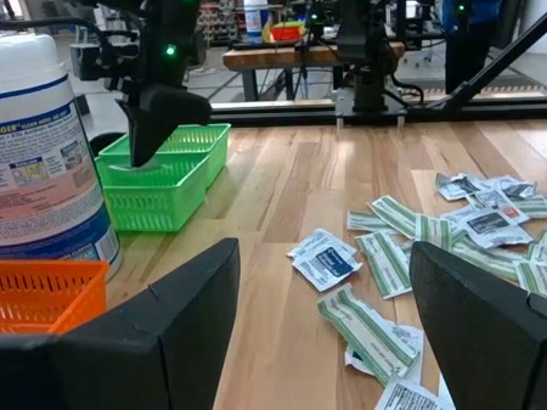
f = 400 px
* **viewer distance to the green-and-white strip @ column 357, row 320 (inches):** 11.9
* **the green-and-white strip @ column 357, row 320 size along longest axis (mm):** 87
